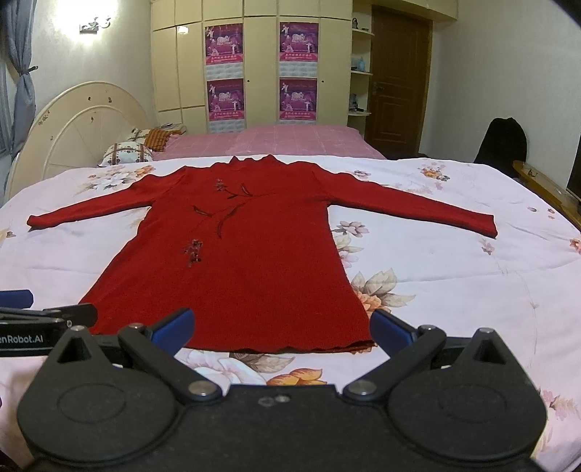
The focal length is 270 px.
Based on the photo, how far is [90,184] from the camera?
2.135 feet

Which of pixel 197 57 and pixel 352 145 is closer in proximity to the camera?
pixel 352 145

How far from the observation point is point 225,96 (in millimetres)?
2481

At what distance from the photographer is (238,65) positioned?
7.478 ft

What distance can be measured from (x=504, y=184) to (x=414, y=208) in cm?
46.6

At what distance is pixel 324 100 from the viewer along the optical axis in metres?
2.59

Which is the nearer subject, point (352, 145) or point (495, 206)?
point (495, 206)

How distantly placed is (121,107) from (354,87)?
8.572ft

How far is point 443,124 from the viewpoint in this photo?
2786 millimetres

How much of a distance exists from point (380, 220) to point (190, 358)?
403mm

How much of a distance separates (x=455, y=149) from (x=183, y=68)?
321.1 centimetres

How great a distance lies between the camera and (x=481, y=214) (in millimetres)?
498

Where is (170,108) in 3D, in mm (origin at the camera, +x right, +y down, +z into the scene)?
(-1253, -1565, 2475)

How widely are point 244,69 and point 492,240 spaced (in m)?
2.76

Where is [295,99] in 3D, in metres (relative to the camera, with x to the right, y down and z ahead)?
(0.100, -1.613, 2.567)

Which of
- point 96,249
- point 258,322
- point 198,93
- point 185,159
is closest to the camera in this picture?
point 258,322

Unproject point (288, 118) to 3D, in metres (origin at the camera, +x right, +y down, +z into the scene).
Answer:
(0.031, -1.441, 2.697)

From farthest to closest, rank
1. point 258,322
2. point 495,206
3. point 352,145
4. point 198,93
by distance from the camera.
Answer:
1. point 198,93
2. point 352,145
3. point 495,206
4. point 258,322

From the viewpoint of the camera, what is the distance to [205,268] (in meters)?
0.37

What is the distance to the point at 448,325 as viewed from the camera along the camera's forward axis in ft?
0.97

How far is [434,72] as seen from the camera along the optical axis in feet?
8.64

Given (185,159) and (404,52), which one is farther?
(404,52)

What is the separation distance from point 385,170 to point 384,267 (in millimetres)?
425
